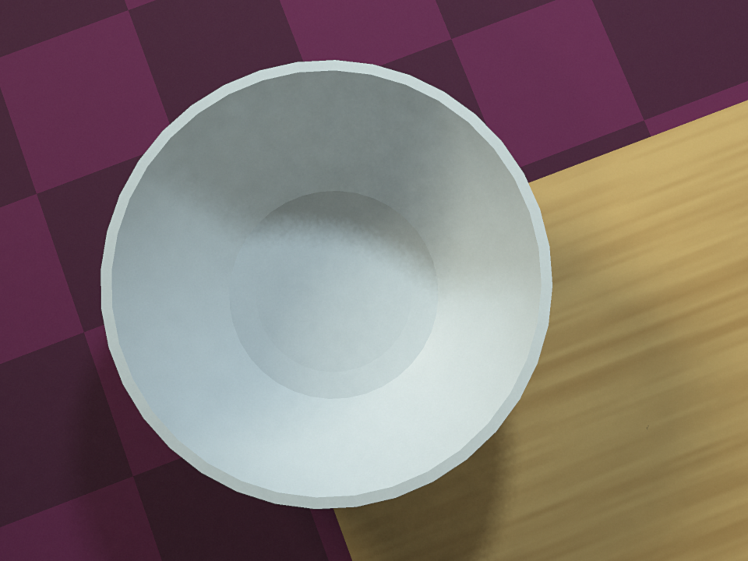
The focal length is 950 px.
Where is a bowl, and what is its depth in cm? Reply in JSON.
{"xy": [326, 284], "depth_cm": 29.9}
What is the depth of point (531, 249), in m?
0.26
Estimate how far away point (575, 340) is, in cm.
29.9
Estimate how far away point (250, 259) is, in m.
0.30
